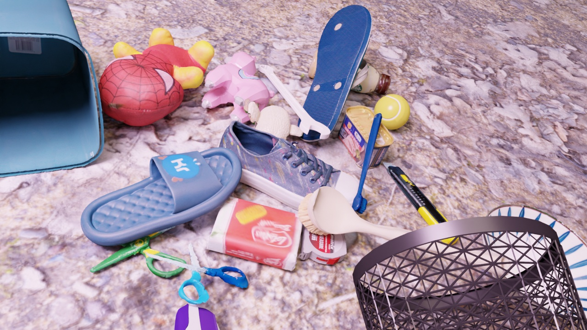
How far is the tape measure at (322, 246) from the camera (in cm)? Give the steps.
Edges: (301, 244), (346, 251)
True size across the view ≈ 6.2 cm
Size in pixels = √((346 − 301)² + (251 − 244)²) = 46 px
Focal length ≈ 420 px
Depth = focal length × true size / size in pixels = 420 × 6.2 / 46 = 56.6 cm
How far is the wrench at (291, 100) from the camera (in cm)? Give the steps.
Edges: (258, 66), (325, 139)
True size across the view ≈ 17.4 cm
Size in pixels = √((325 − 258)² + (139 − 66)²) = 99 px
Depth = focal length × true size / size in pixels = 420 × 17.4 / 99 = 73.8 cm
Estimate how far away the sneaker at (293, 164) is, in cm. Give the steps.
Edges: (221, 138), (351, 203)
True size across the view ≈ 21.3 cm
Size in pixels = √((351 − 221)² + (203 − 138)²) = 145 px
Depth = focal length × true size / size in pixels = 420 × 21.3 / 145 = 61.7 cm
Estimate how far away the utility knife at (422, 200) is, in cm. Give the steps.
Edges: (388, 162), (454, 243)
True size across the view ≈ 16.7 cm
Size in pixels = √((454 − 388)² + (243 − 162)²) = 104 px
Depth = focal length × true size / size in pixels = 420 × 16.7 / 104 = 67.4 cm
